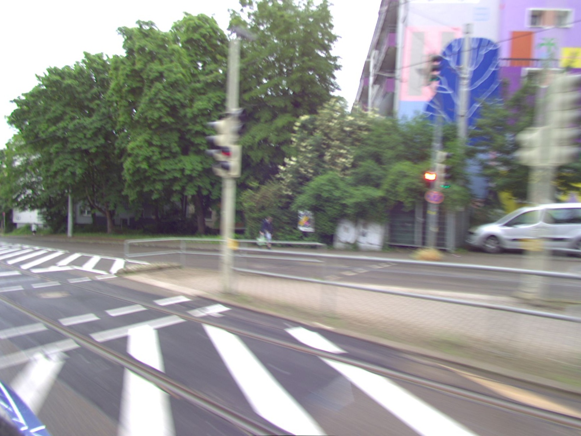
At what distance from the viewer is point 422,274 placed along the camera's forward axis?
346 inches

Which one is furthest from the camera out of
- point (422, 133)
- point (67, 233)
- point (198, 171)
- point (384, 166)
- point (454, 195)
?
point (67, 233)

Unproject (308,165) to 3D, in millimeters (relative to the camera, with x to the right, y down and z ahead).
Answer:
(965, -2660, 18774)

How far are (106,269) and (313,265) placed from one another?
6208 mm

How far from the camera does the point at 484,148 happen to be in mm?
14936

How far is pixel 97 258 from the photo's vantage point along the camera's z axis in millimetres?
14518

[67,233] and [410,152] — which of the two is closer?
[410,152]

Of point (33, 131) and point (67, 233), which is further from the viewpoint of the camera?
point (67, 233)

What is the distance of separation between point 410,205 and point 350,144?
4.06 m

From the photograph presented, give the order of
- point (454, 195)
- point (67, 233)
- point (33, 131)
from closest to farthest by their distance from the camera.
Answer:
point (454, 195), point (33, 131), point (67, 233)

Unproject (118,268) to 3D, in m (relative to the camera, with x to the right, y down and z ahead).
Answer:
(-5.17, 1.49, 11.00)

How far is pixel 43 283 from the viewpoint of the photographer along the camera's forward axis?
8655 millimetres

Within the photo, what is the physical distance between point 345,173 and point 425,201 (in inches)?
174

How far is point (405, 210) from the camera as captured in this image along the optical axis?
16.9 m

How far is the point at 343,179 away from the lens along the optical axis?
57.5 ft

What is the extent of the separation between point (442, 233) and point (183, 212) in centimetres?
3546

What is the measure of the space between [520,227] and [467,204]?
8.54ft

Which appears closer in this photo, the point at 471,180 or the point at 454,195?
the point at 454,195

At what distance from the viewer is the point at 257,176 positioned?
25510mm

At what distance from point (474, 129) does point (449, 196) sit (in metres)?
4.06

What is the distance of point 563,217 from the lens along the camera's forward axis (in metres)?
12.0

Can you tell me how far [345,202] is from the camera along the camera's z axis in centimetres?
1622

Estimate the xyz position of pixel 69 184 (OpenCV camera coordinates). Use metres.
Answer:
(-19.40, -2.91, 32.10)
